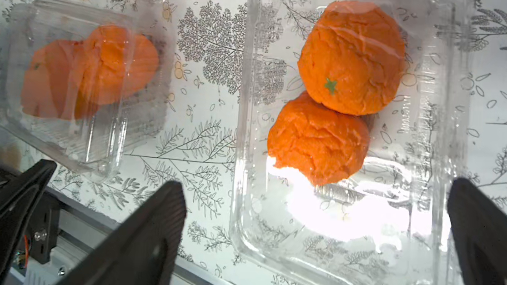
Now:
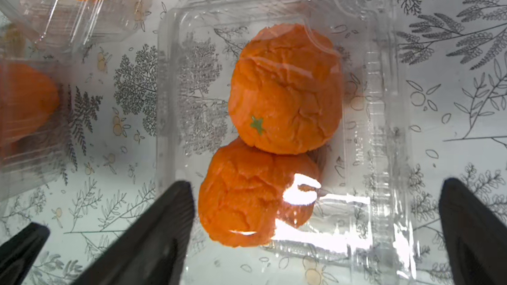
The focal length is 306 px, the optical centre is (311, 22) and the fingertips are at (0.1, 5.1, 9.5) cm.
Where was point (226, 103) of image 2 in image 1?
[287, 64]
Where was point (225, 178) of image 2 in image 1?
[297, 126]
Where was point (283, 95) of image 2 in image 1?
[358, 64]
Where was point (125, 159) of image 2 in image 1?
[184, 99]
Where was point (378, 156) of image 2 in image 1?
[424, 128]
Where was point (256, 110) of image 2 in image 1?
[332, 73]
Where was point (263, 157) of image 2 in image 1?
[330, 113]
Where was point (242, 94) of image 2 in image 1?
[319, 58]
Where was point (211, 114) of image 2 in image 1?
[269, 72]
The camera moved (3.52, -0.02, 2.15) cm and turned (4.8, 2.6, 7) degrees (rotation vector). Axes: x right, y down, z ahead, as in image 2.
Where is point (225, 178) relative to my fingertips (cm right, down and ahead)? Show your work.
Match in image 1: (297, 126)
Lens distortion: small
Corrected for the turn = (297, 126) rotated by (-4.8, -2.6, -7) degrees = (297, 158)
Parallax in x = 297 - 225 = 72 px
Pixels from centre = 297 - 311 = -14 px
Depth = (focal length * move right - pixels from centre * move ahead) / parallax = (306 * 3.52 - (-14) * 2.15) / 72 = (1077.12 - (-30.1)) / 72 = 1107.22 / 72 = 15.4 cm
Right of the camera ~ -4.3 cm
Down from the camera ~ 7.3 cm
From the fingertips = (right, down, depth) - fingertips = (-4.3, 7.3, 15.4) - (0.1, 5.1, 9.5) = (-4.4, 2.2, 5.9) cm
Between the fingers? no
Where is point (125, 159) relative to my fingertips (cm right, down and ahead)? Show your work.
Match in image 1: (184, 99)
Lens distortion: small
Corrected for the turn = (184, 99) rotated by (-4.8, -2.6, -7) degrees = (176, 145)
Parallax in x = 176 - 125 = 51 px
Pixels from centre = 176 - 311 = -135 px
Depth = (focal length * move right - pixels from centre * move ahead) / parallax = (306 * 3.52 - (-135) * 2.15) / 51 = (1077.12 - (-290.25)) / 51 = 1367.37 / 51 = 26.8 cm
Right of the camera ~ -16.4 cm
Down from the camera ~ 11.2 cm
From the fingertips = (right, down, depth) - fingertips = (-16.4, 11.2, 26.8) - (0.1, 5.1, 9.5) = (-16.5, 6.1, 17.3) cm
Between the fingers? no
